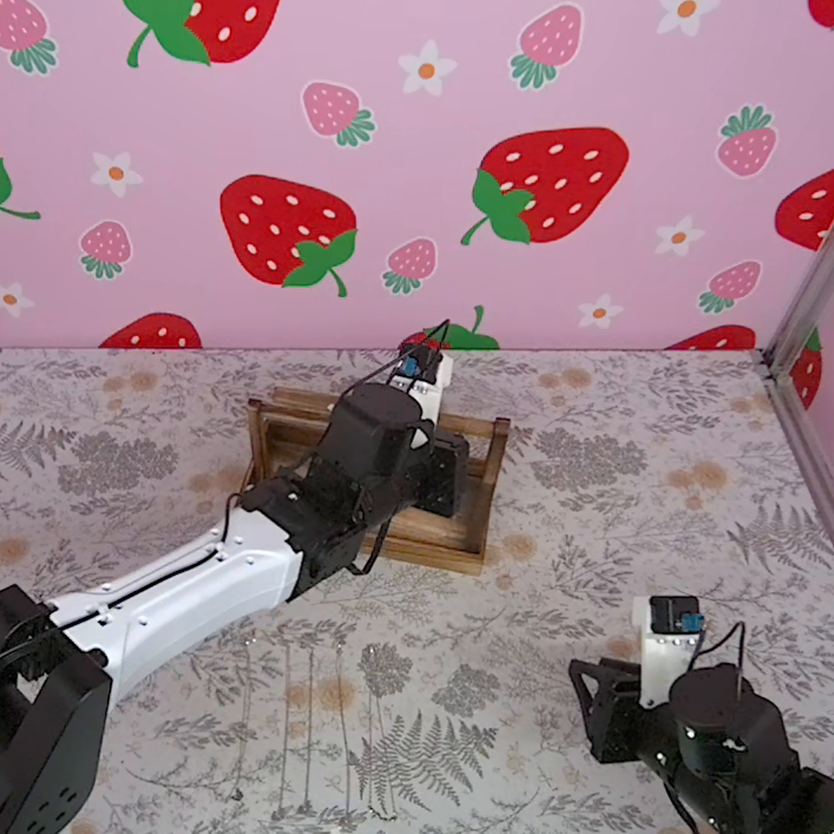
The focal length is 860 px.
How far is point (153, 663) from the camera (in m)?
0.530
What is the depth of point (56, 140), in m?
1.021
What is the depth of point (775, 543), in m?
1.044
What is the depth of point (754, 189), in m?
1.067
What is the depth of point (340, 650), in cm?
95.2
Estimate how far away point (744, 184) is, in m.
1.062
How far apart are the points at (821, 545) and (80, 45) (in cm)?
103.7
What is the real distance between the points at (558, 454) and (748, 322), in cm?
37.1
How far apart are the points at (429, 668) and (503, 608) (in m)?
0.116
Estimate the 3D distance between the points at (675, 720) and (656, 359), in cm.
74.4
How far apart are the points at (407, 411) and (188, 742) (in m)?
0.456
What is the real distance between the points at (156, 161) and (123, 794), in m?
0.717
